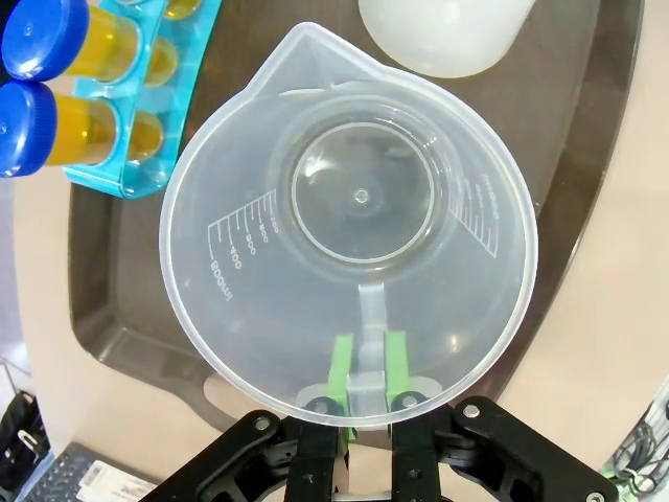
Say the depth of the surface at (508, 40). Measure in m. I'd estimate 0.147 m.
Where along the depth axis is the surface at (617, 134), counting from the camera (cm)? The surface at (617, 134) sits about 16.0 cm away.
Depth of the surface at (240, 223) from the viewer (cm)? About 13.6 cm.
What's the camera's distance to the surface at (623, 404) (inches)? I'd estimate 10.5 in.
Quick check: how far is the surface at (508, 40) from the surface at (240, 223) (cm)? That's roughly 14.8 cm.
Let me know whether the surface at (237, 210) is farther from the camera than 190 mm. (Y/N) N
